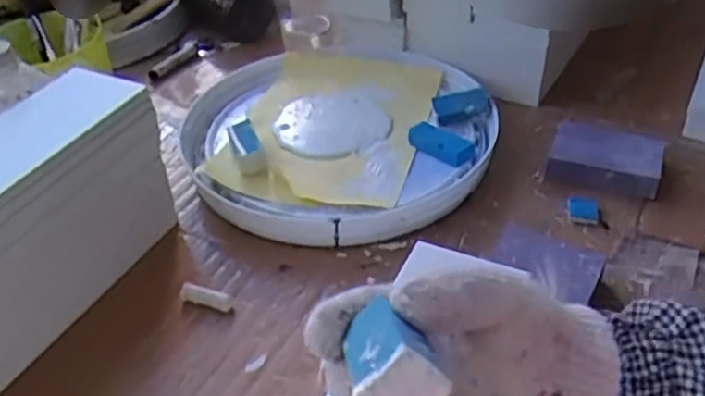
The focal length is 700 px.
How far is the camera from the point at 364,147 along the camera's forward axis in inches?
27.12

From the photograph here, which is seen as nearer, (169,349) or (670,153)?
(169,349)

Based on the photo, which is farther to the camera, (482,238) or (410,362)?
(482,238)

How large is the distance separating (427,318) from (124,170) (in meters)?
0.392

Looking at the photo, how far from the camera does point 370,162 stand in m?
0.671

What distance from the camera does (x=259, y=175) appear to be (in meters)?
0.659

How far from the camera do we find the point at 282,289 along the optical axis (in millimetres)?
576

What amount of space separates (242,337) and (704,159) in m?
0.500

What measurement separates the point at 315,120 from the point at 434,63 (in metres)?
0.176

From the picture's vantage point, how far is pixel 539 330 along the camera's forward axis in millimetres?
301

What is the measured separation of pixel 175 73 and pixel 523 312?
2.271ft

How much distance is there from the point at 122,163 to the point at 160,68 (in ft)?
0.987

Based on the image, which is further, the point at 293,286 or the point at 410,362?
the point at 293,286

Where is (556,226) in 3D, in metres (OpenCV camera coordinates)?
(0.180, 0.025, 0.614)

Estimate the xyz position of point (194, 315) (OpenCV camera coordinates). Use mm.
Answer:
(-126, 94, 555)

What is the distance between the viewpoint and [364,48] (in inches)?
34.41

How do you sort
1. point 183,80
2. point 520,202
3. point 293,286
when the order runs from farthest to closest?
1. point 183,80
2. point 520,202
3. point 293,286

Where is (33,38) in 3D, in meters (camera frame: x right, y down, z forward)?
(-0.343, -0.172, 0.750)

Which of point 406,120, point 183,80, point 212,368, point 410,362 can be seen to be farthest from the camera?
point 183,80

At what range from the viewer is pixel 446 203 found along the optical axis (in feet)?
1.995

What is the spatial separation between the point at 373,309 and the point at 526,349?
0.069 meters

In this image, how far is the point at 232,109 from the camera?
2.450 ft

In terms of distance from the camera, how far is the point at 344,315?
0.997ft
